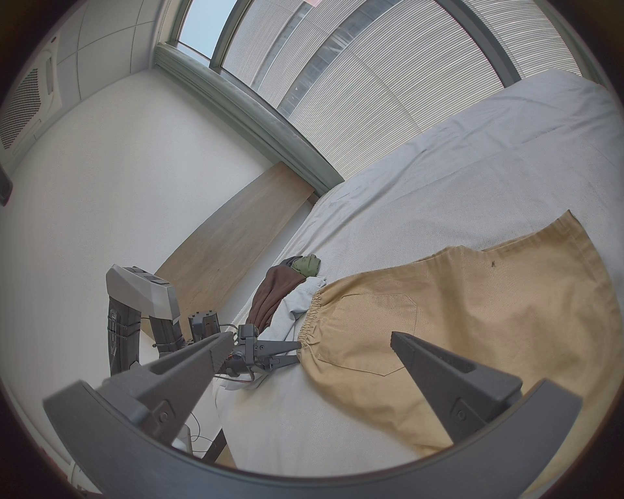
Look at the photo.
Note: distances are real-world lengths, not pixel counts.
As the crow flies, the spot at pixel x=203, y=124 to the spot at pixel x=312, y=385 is 175cm.
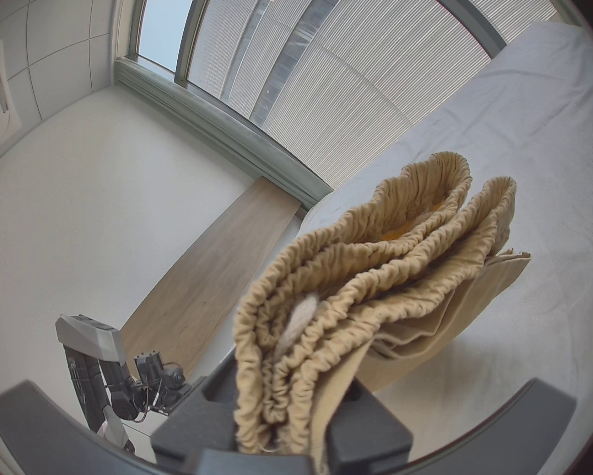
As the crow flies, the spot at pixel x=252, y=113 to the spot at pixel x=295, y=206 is 80cm.
